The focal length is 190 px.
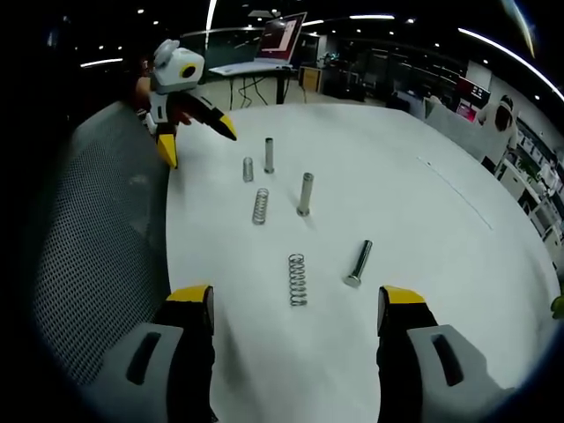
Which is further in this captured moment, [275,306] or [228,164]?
[228,164]

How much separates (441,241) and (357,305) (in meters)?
0.186

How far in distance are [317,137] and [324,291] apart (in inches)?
14.08

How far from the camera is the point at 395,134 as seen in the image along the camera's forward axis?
0.523 metres

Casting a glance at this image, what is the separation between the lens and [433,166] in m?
0.394

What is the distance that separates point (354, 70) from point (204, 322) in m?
5.299

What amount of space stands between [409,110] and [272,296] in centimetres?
463.9

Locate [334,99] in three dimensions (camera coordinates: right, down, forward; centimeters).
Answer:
(108.9, -263.4, 384.4)

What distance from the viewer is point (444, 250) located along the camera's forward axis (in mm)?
203

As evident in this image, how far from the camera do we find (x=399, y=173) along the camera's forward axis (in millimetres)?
341

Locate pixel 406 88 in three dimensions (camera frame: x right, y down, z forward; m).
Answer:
(2.775, -2.841, 3.071)

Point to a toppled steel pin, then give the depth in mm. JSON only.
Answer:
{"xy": [359, 263], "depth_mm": 181}

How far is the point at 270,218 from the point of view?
0.764 feet

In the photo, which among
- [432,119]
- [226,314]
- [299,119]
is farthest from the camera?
[432,119]

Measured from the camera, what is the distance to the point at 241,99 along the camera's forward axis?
296.2 cm

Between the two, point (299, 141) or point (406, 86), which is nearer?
point (299, 141)

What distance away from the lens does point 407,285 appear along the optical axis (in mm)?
169

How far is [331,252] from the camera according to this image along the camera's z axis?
201 mm

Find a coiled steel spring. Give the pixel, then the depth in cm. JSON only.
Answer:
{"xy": [297, 280], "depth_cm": 17.6}
